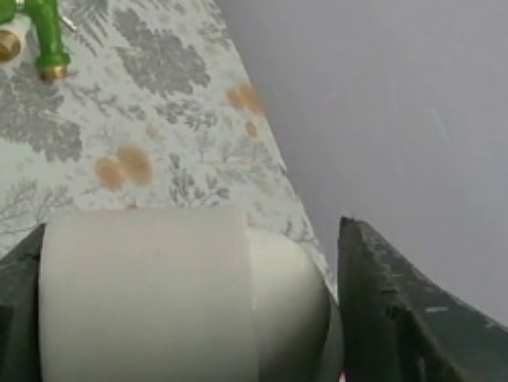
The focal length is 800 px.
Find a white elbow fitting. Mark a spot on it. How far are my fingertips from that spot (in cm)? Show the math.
Where the fingertips would meet: pixel (208, 248), depth: about 14.9 cm
White elbow fitting: pixel (187, 322), depth: about 11.5 cm
Ahead = object depth - fingertip depth = 11.5 - 14.9 = -3.4 cm
Right of the fingertips: about -0.3 cm
Down from the fingertips: about 0.6 cm
Straight-line distance = sqrt(ahead^2 + right^2 + down^2) = sqrt((-3.4)^2 + (-0.3)^2 + 0.6^2) = 3.5 cm
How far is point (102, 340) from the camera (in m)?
0.114
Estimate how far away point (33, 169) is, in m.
0.578
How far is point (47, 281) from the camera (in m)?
0.120
